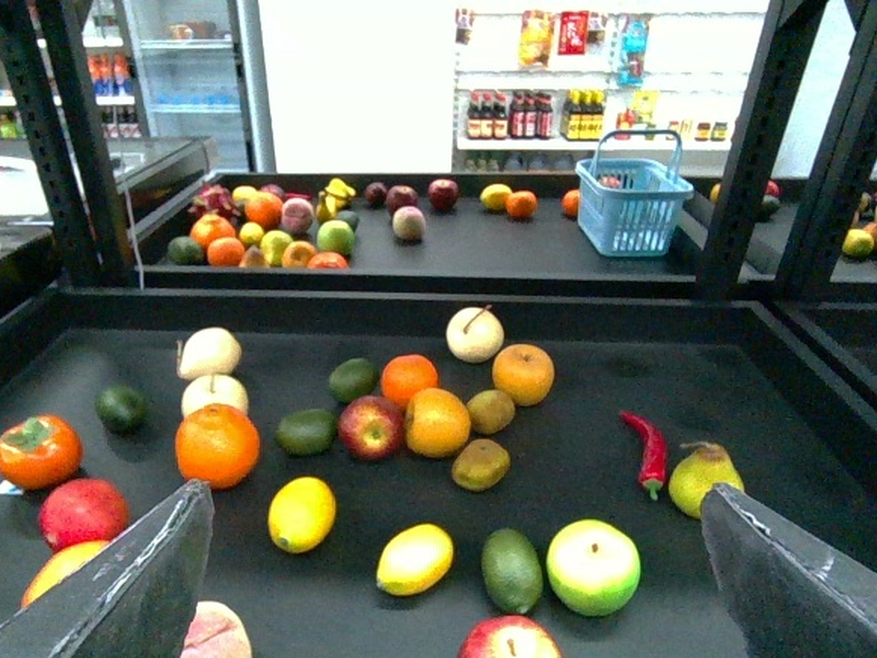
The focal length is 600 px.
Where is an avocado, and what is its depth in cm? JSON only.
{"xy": [512, 566], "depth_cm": 55.2}
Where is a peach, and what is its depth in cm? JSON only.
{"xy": [207, 657], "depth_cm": 45.6}
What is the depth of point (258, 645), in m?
0.534
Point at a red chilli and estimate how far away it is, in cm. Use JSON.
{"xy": [648, 445], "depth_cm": 73.8}
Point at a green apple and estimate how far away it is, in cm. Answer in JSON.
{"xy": [592, 566], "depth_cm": 54.3}
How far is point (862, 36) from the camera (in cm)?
82.0
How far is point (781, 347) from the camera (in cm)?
89.4
